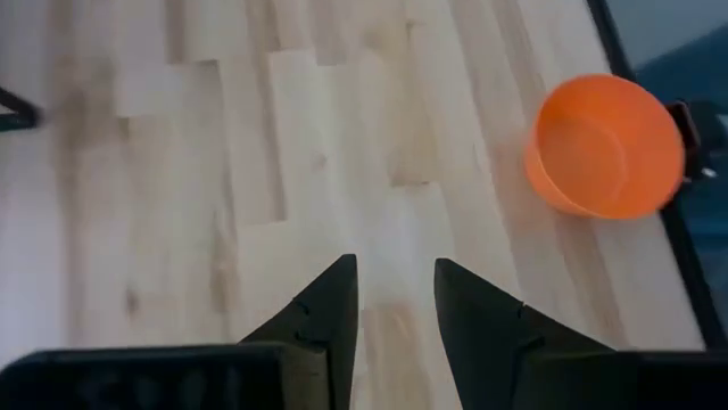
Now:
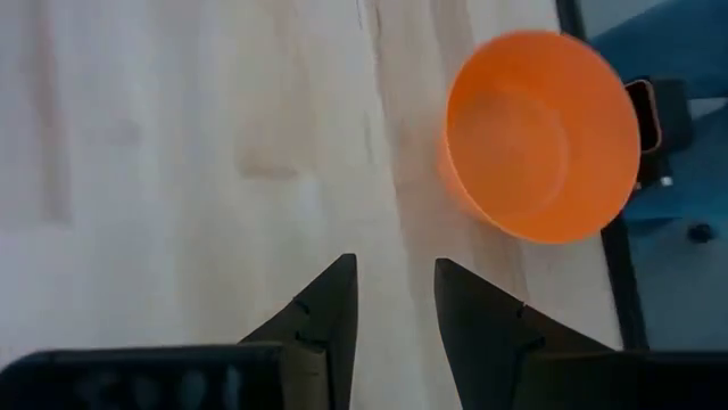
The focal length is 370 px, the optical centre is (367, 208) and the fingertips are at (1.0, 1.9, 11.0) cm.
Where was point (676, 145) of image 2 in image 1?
[713, 145]
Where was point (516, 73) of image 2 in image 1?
[582, 105]
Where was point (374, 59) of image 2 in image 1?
[474, 104]
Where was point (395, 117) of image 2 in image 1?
[492, 142]
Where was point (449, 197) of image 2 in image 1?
[537, 196]
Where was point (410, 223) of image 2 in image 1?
[508, 217]
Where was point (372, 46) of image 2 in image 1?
[471, 95]
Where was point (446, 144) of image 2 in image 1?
[536, 155]
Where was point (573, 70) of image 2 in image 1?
[624, 99]
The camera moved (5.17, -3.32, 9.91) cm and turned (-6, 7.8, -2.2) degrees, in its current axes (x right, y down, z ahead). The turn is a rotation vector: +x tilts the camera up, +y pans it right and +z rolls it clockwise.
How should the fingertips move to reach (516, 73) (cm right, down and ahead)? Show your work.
Match in image 1: (582, 105)
Lens distortion: small, but the parallax is too slight for a reliable depth
Depth ≈ 23.3 cm
Right of the camera ≈ 9.5 cm
Down from the camera ≈ -8.6 cm
Offset = (right, down, depth) − fingertips = (9.5, -8.6, 23.3) − (1.0, 1.9, 11.0) = (8.5, -10.5, 12.3) cm
Would closing now pinch that exact spot? no
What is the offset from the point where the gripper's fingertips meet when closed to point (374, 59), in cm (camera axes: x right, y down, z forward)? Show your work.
Match in image 1: (474, 104)
Lens distortion: small
Corrected for the turn = (474, 104) rotated by (6, -7.8, 2.2) degrees = (428, 68)
Shift in x = 428 − 374 = 54 px
Pixels from centre = 428 − 367 = 61 px
Depth = (focal length × move right − pixels from centre × move ahead) / shift = (370 × 5.17 − 61 × 9.91) / 54 = (1912.9 − 604.51) / 54 = 1308.39 / 54 = 24.2 cm
Right of the camera = (x − centre x) × depth / focal length = (374 − 367) × 24.2 / 370 = 0.5 cm
Down from the camera = (y − centre y) × depth / focal length = (59 − 208) × 24.2 / 370 = -9.7 cm
Offset = (right, down, depth) − fingertips = (0.5, -9.7, 24.2) − (1.0, 1.9, 11.0) = (-0.5, -11.6, 13.2) cm
Would closing now pinch that exact spot? no
